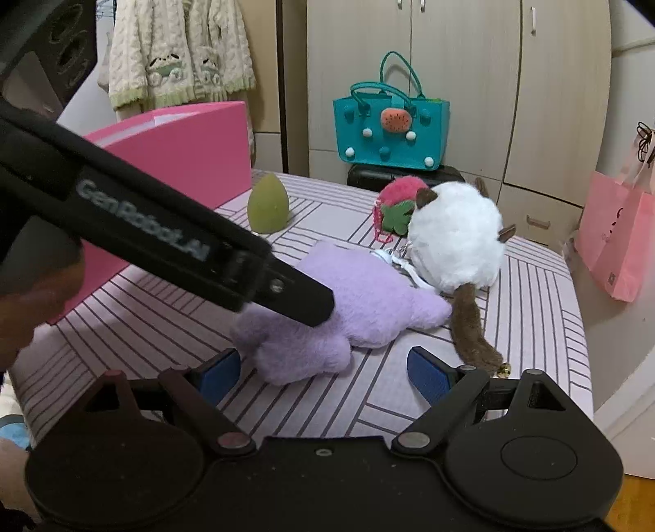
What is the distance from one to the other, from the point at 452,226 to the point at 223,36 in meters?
1.129

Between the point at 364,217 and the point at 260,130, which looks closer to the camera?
the point at 364,217

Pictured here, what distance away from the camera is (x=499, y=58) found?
60.2 cm

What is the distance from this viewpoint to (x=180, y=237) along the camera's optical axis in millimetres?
67

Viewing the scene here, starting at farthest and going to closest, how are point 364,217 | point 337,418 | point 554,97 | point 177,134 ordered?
point 554,97
point 364,217
point 177,134
point 337,418

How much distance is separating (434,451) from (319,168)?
3.573 ft

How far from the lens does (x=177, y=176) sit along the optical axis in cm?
24.6

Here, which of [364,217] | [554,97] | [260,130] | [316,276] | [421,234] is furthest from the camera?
[260,130]

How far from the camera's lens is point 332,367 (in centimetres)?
14.3

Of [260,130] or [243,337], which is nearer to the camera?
[243,337]

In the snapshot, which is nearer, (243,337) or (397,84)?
(243,337)

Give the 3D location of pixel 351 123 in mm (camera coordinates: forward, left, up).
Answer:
(742, -76, 429)

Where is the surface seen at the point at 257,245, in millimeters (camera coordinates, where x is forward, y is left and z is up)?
(83, 18, 10)

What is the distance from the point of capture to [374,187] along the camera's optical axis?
79.7 cm

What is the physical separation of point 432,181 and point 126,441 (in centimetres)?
82.6

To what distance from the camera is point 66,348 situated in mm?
154

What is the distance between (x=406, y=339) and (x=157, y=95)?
3.279ft

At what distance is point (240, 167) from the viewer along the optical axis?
32.0 cm

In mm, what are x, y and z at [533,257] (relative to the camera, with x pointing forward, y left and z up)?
(249, -207, 26)

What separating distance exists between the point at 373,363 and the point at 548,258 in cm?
23.2

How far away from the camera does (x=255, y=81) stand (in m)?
0.929

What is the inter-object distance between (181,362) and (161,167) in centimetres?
17.3

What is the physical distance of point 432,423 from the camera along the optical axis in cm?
6.7
